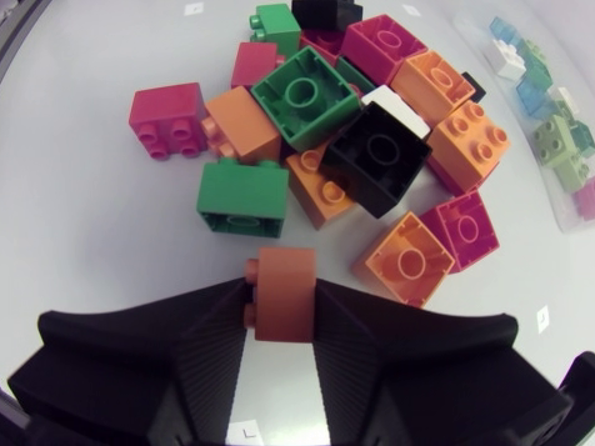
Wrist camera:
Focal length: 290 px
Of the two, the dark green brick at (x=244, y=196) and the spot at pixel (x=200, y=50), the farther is the spot at pixel (x=200, y=50).
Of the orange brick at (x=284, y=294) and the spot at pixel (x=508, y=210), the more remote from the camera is the spot at pixel (x=508, y=210).
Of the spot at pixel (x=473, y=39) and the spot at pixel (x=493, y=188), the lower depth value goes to the spot at pixel (x=493, y=188).
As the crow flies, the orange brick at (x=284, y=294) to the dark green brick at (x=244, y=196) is 36 mm.
